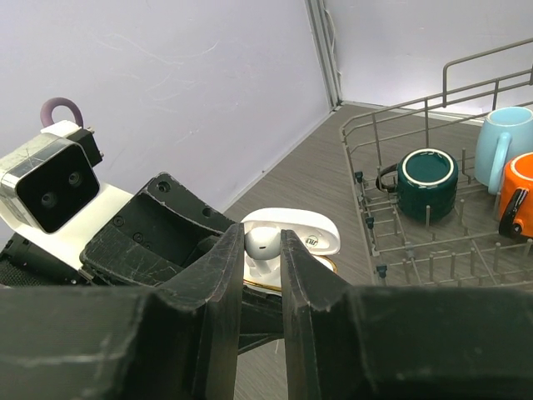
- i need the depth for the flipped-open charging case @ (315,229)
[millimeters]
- 155 millimeters
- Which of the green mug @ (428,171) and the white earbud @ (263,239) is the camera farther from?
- the green mug
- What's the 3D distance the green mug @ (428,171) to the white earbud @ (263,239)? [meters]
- 0.404 meters
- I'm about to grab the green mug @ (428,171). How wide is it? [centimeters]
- 10.8 centimeters
